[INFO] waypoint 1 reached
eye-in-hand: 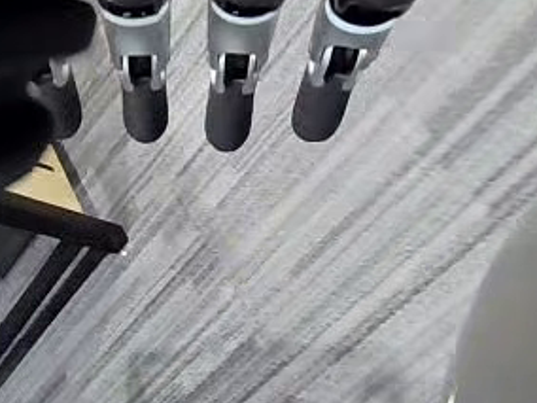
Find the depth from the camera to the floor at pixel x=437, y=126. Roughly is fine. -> 73 centimeters
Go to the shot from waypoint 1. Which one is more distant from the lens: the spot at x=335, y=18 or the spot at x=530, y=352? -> the spot at x=530, y=352
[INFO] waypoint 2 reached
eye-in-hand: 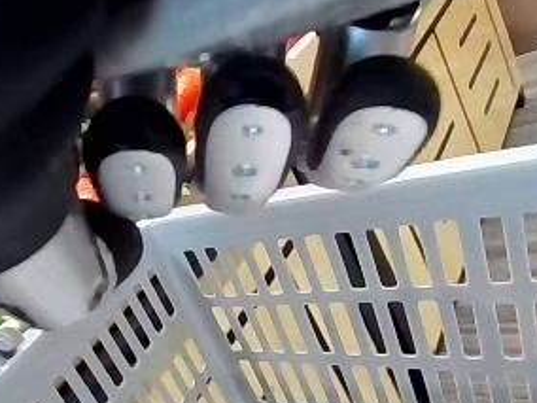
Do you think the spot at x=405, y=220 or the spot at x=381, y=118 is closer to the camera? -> the spot at x=381, y=118
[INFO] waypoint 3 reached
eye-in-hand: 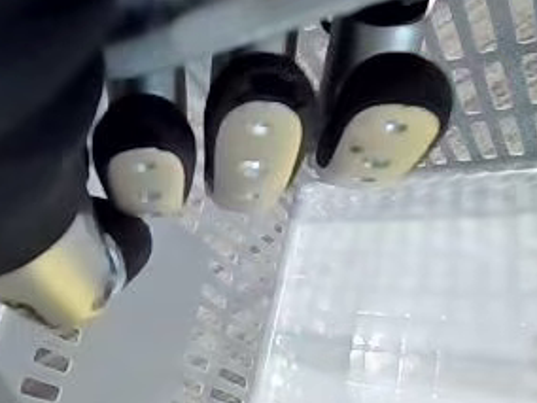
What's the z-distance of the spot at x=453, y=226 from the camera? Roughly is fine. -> 35 centimeters
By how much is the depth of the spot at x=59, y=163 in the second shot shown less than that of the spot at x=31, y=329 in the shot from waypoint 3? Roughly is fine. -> 13 centimeters
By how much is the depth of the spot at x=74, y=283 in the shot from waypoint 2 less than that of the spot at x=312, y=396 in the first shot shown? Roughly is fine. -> 64 centimeters
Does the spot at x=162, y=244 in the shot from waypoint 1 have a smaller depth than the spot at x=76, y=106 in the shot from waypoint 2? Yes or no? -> no
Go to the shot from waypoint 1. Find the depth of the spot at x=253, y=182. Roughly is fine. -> 86 centimeters
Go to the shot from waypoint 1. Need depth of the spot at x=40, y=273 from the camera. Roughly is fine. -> 104 centimeters
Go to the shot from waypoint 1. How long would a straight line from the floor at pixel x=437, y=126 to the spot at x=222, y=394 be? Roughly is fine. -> 45 centimeters
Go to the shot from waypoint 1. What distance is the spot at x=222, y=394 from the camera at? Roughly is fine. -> 81 centimeters
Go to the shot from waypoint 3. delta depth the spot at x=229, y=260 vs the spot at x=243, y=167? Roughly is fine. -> 22 centimeters
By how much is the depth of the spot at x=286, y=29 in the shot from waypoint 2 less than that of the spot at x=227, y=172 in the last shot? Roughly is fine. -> 4 centimeters
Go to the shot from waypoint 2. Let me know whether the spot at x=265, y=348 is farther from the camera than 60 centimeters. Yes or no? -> no
